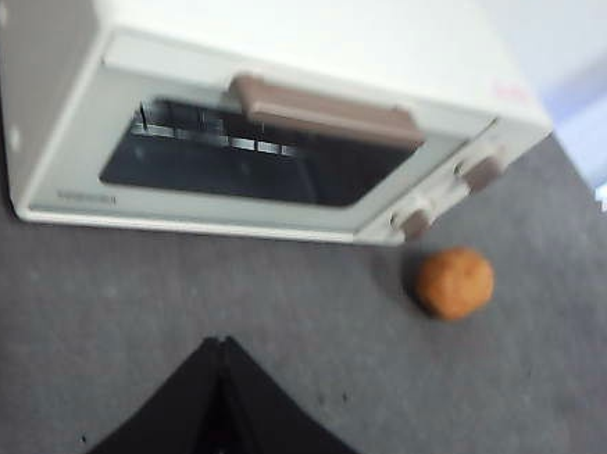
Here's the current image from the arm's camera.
the oven relative to gripper - 2.4 cm to the right, then 2.2 cm up, then 24.6 cm forward
